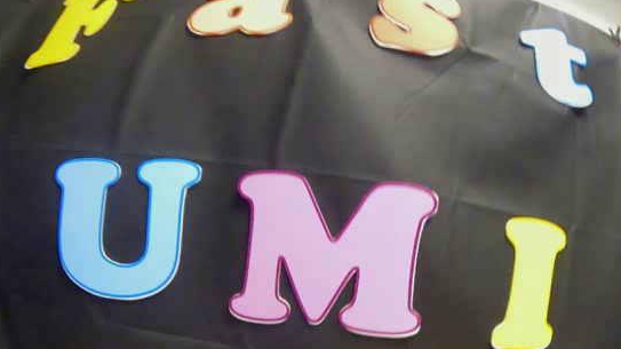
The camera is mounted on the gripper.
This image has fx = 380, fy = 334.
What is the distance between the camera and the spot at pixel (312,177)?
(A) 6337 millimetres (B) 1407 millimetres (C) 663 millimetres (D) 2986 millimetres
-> C
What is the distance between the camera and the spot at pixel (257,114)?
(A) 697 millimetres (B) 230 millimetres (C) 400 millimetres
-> A
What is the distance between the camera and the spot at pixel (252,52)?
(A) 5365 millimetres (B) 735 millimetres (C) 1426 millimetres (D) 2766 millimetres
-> B
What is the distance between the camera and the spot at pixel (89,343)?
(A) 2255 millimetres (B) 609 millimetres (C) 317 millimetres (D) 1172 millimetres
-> B
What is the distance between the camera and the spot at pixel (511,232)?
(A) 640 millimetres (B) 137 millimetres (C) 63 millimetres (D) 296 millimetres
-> A
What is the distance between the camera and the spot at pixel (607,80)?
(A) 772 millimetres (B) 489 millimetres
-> A
